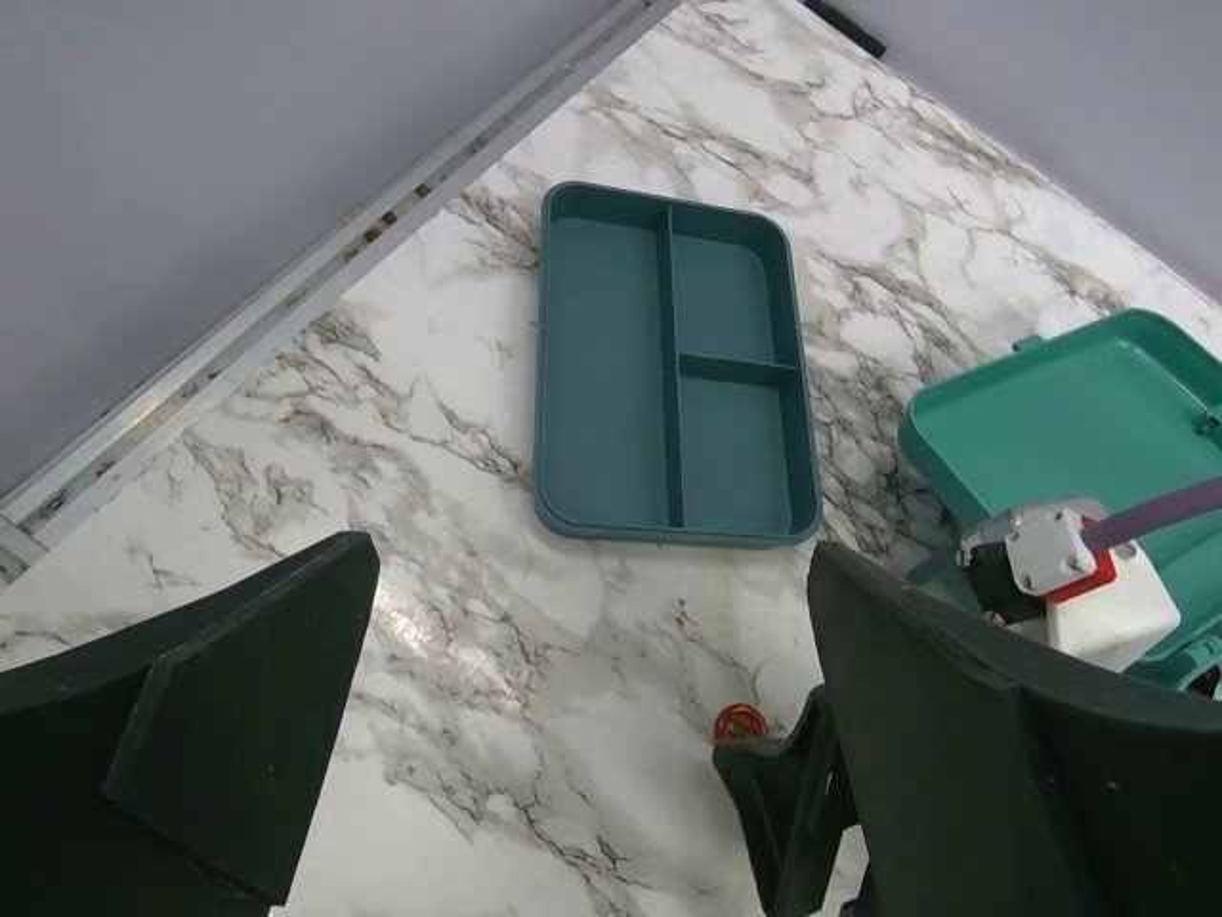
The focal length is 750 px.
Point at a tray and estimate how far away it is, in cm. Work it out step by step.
Location: (673, 402)
Edge pixels: (539, 361), (805, 369)
Span in pixels = sqrt((805 - 539)^2 + (369 - 361)^2) = 266 px
Physical span: about 15.4 cm
Depth = focal length * physical span / span in pixels = 750 * 15.4 / 266 = 43.4 cm
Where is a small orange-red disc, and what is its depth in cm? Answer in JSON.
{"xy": [739, 721], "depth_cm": 36.9}
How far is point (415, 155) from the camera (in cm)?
48.7
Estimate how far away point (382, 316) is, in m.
0.408
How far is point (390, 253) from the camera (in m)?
0.425
